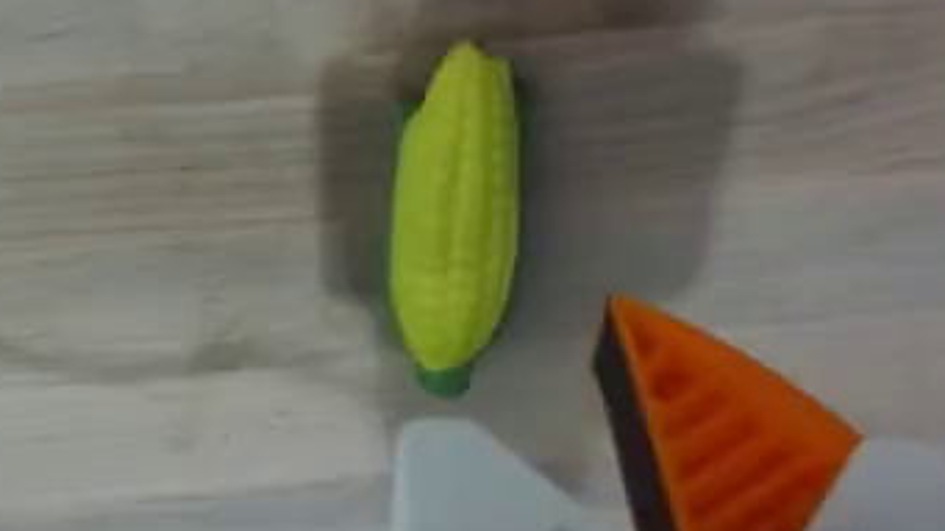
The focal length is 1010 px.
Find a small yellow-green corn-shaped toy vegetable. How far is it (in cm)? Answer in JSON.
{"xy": [454, 209], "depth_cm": 25.2}
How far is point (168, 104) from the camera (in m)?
0.262
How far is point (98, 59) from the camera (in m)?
0.256
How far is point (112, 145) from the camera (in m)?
0.266
